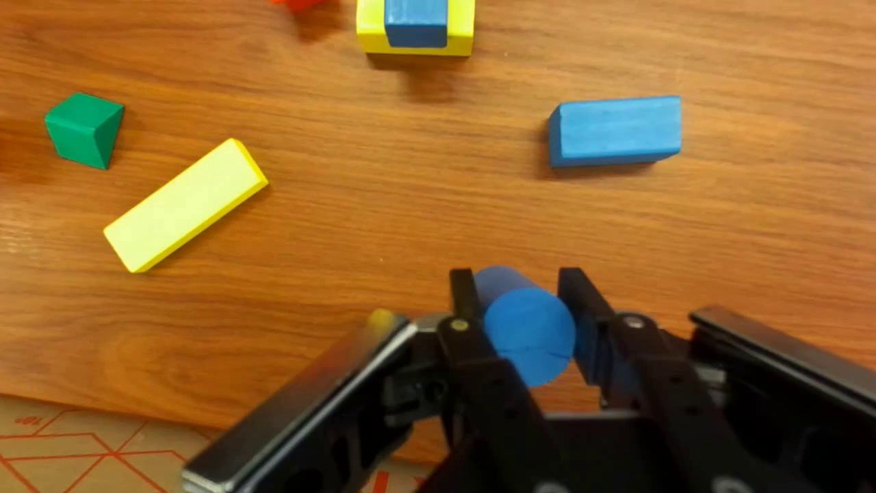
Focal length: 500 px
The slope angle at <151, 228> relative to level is 3°.
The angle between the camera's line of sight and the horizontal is 87°.
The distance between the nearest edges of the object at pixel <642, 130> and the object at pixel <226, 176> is 16 cm.
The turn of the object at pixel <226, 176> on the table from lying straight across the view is 35°.
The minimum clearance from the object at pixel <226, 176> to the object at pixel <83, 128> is 3 cm.
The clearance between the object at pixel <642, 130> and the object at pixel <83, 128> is 25 cm.
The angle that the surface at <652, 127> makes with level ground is 1°.
